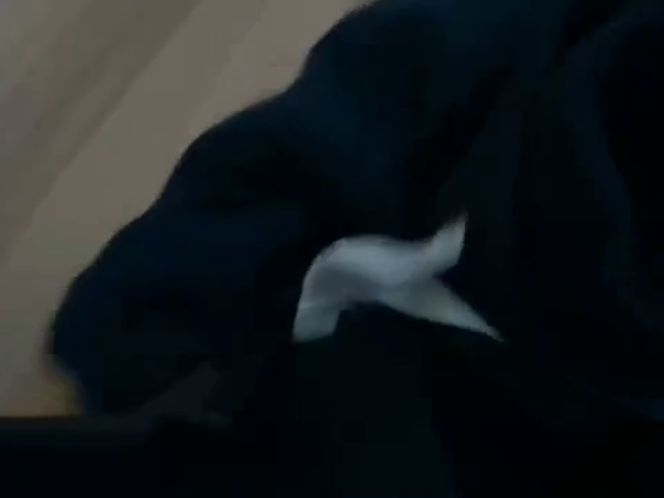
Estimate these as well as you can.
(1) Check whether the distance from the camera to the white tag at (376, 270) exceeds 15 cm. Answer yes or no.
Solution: No
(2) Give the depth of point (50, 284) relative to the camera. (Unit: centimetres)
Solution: 11.6 cm
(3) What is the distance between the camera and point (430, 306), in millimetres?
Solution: 105 mm
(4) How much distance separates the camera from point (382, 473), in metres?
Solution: 0.109 m
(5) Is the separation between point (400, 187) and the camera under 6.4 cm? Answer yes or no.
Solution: No
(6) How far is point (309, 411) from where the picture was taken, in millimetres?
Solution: 106 mm
